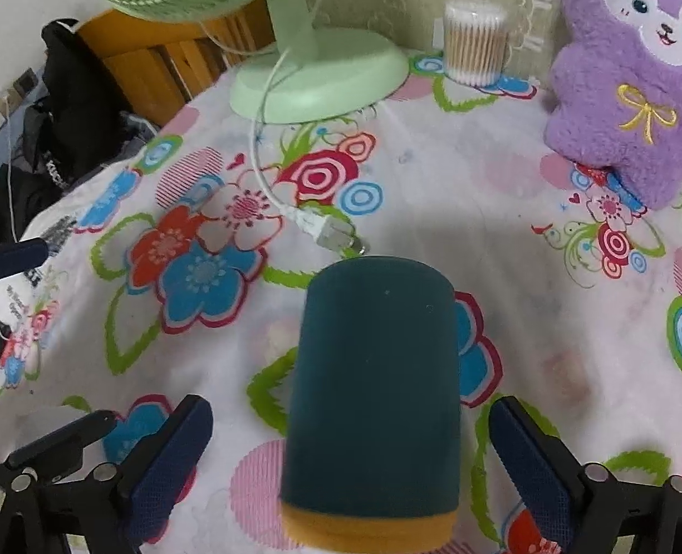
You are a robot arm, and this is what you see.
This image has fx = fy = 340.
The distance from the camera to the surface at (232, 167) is 248 mm.
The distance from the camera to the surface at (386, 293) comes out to 122 mm.
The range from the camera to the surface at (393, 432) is 98 mm.
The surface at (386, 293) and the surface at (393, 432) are 49 mm apart.
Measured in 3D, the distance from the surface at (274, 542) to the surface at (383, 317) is 123 mm.
